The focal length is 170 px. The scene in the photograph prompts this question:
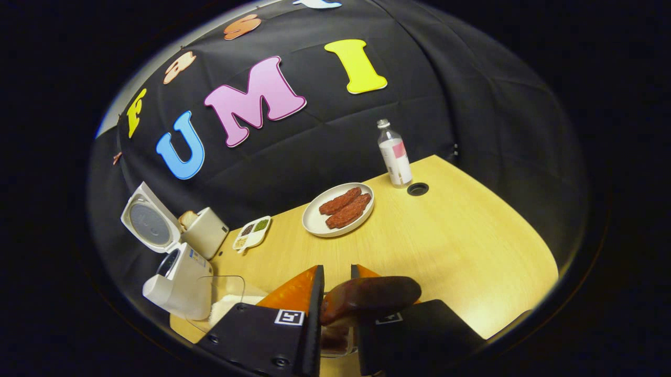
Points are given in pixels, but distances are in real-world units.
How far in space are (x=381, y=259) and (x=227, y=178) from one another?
67.4 centimetres

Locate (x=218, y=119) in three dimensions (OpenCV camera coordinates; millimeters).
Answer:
(-466, -326, 486)

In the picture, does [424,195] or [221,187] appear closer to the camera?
[424,195]

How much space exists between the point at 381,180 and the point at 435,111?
0.452m

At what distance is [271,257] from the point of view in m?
0.385

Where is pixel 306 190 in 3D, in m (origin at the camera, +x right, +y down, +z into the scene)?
(-0.119, -0.008, 0.671)

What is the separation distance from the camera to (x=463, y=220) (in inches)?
9.47

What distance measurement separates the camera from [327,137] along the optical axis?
0.577 m

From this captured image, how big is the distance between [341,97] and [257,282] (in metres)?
0.683

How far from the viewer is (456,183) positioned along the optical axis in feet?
1.069

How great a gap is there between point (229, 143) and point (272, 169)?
0.734 ft

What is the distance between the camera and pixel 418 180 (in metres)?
0.407

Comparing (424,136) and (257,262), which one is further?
(424,136)

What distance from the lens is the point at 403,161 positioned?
372mm

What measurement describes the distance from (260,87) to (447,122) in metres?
0.780

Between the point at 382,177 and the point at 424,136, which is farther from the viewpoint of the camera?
the point at 424,136

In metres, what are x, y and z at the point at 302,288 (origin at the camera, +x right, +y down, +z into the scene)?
(-0.024, 0.076, 0.098)

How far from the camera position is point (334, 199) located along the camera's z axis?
1.562 feet

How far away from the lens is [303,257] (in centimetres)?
34.5

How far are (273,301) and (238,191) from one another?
68.9cm

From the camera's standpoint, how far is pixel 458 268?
174 mm

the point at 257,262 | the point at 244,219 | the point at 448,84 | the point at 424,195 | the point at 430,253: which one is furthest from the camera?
the point at 244,219

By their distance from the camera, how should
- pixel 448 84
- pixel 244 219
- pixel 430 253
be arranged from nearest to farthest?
pixel 430 253
pixel 448 84
pixel 244 219
